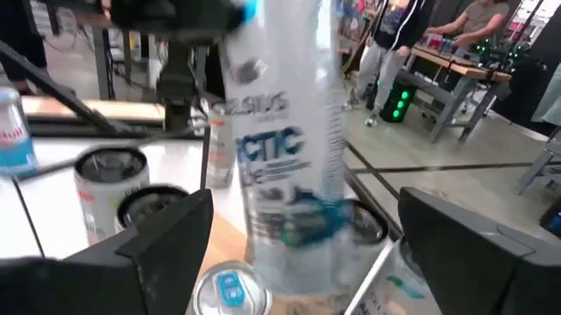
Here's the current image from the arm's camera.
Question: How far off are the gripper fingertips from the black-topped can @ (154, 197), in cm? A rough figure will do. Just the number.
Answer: 15

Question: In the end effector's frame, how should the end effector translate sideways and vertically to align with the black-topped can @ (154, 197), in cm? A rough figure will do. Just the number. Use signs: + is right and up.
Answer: (-11, -5)

